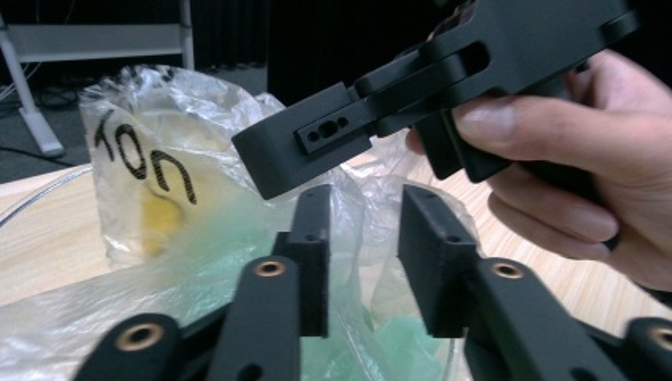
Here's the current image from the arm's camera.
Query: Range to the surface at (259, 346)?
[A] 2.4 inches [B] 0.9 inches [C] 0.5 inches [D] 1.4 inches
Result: A
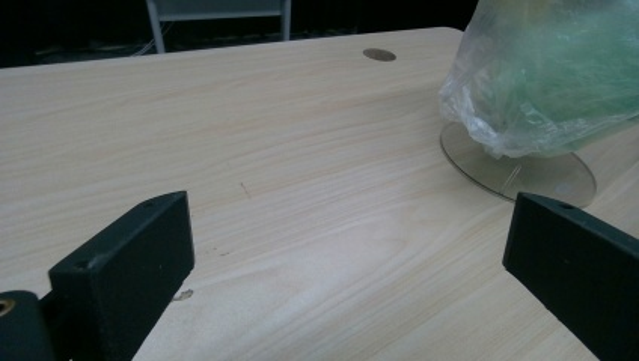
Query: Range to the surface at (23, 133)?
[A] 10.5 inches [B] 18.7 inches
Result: A
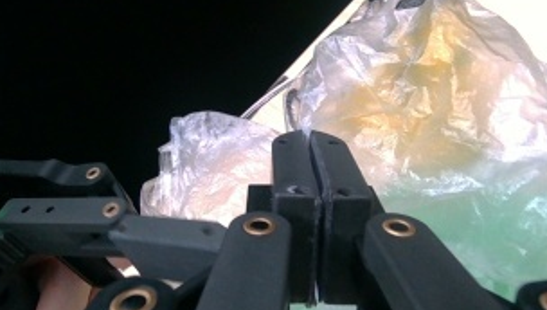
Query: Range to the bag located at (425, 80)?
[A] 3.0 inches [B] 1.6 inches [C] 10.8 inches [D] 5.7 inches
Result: D
